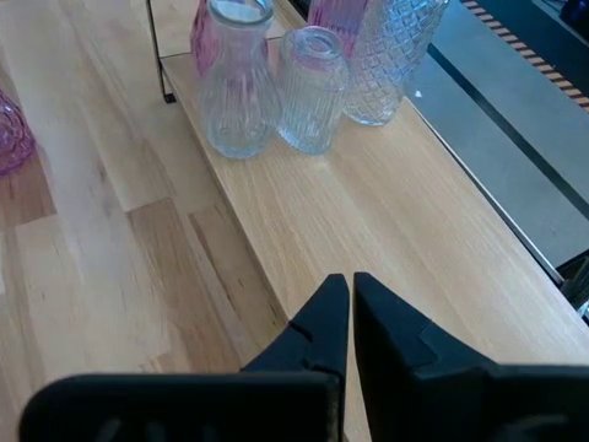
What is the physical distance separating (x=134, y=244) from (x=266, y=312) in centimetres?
11.4

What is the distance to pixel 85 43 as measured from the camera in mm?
411

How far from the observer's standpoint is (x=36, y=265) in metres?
0.29

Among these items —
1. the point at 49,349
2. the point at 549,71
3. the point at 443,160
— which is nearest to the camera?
the point at 49,349

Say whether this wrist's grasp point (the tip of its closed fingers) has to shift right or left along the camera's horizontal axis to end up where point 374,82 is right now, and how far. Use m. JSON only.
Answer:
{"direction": "right", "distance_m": 0.049}

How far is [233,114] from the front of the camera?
0.886 ft

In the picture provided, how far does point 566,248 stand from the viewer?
1441 mm

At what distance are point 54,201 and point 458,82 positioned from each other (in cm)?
192.3

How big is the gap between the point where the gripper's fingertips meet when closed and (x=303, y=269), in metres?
0.16

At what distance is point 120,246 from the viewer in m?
0.31

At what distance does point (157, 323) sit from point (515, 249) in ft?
0.90

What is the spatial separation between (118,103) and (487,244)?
1.141 feet

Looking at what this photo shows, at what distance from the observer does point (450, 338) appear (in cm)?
6.8

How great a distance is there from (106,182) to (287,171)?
0.498ft

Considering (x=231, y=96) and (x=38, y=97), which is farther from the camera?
(x=38, y=97)

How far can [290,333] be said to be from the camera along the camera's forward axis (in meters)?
0.07

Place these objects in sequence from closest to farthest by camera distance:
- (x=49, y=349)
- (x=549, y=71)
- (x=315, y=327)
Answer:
1. (x=315, y=327)
2. (x=49, y=349)
3. (x=549, y=71)

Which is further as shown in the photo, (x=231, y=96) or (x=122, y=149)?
(x=122, y=149)

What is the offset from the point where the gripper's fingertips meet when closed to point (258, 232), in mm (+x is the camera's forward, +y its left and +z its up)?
(171, 40, 10)

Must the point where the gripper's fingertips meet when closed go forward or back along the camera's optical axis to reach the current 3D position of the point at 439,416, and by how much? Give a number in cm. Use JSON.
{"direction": "back", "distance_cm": 6.2}

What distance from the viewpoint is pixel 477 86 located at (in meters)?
1.86

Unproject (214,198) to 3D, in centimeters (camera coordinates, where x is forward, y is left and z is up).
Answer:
(34.1, 6.8, 1.9)

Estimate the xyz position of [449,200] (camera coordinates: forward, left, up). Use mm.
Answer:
(317, -126, 16)

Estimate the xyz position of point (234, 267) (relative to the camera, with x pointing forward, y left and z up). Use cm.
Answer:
(31.1, 4.6, -3.6)

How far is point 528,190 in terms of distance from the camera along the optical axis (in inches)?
61.38

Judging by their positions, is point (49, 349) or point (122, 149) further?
point (122, 149)

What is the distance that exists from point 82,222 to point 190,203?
82mm
